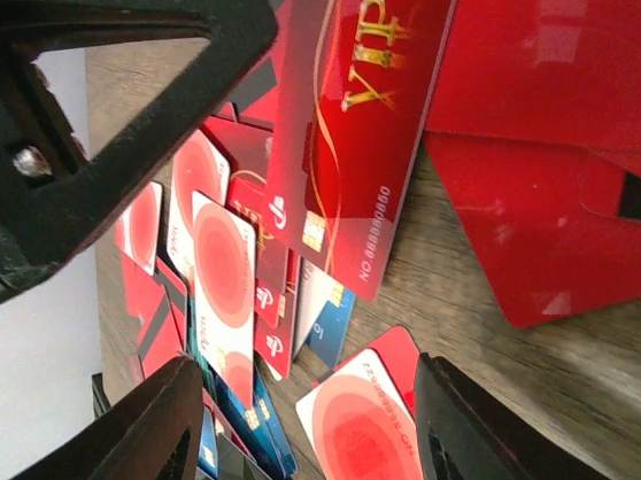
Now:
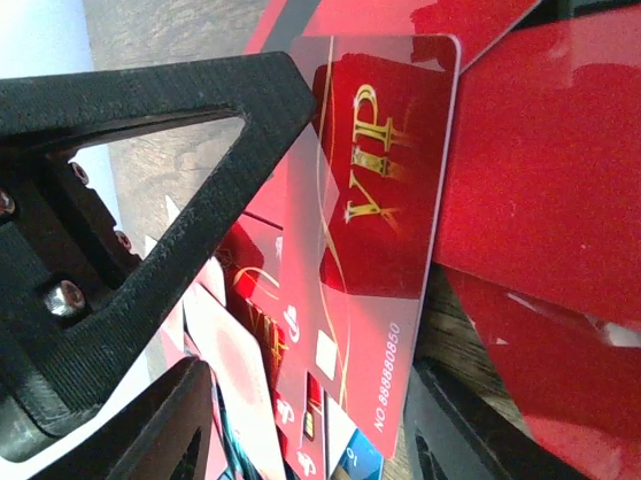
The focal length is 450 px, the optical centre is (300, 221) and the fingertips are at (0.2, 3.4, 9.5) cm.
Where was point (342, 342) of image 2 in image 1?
[331, 215]
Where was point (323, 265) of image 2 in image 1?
[316, 153]
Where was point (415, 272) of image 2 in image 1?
[408, 142]
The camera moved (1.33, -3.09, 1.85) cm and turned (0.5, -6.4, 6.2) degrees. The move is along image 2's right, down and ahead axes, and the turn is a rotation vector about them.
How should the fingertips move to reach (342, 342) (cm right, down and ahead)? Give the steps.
Same point in image 1: (331, 215)
Lens distortion: small
Corrected for the turn = (331, 215) rotated by (-0.5, 6.4, -6.2) degrees = (381, 213)
Disparity in y = 213 - 342 = -129 px
Pixels from centre = 213 - 221 = -8 px
Depth = (focal length * move down - pixels from centre * move ahead) / disparity = (450 * (-3.09) - (-8) * 1.85) / (-129) = (-1390.5 - (-14.8)) / (-129) = -1375.7 / (-129) = 10.7 cm
Right of the camera = (x - centre x) * depth / focal length = (342 - 300) * 10.7 / 450 = 1.0 cm
Down from the camera = (y - centre y) * depth / focal length = (342 - 221) * 10.7 / 450 = 2.9 cm
Offset = (right, down, depth) - fingertips = (1.0, 2.9, 10.7) - (0.2, 3.4, 9.5) = (0.8, -0.5, 1.2) cm
Between the fingers? maybe
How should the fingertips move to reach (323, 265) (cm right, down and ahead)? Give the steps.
Same point in image 1: (316, 153)
Lens distortion: small
Corrected for the turn = (316, 153) rotated by (-0.5, 6.4, -6.2) degrees = (359, 152)
Disparity in y = 152 - 265 = -113 px
Pixels from centre = 152 - 221 = -69 px
Depth = (focal length * move down - pixels from centre * move ahead) / disparity = (450 * (-3.09) - (-69) * 1.85) / (-113) = (-1390.5 - (-127.65)) / (-113) = -1262.85 / (-113) = 11.2 cm
Right of the camera = (x - centre x) * depth / focal length = (323 - 300) * 11.2 / 450 = 0.6 cm
Down from the camera = (y - centre y) * depth / focal length = (265 - 221) * 11.2 / 450 = 1.1 cm
Offset = (right, down, depth) - fingertips = (0.6, 1.1, 11.2) - (0.2, 3.4, 9.5) = (0.4, -2.3, 1.7) cm
Between the fingers? no
